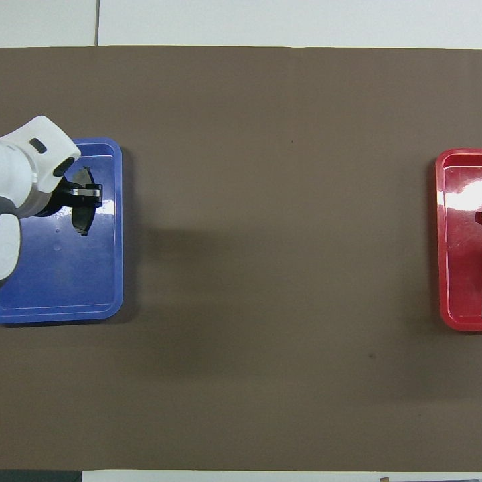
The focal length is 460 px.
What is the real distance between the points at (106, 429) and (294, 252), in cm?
46.0
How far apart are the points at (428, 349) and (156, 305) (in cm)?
50.5
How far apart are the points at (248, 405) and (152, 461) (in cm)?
19.4
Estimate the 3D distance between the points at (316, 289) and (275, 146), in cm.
28.3
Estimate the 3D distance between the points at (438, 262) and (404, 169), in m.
0.188
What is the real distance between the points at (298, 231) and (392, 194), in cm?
19.4
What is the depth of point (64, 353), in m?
0.833
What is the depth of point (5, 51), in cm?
91.3
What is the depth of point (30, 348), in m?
0.837
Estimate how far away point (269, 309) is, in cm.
84.2
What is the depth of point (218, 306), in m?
0.844
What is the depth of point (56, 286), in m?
0.844
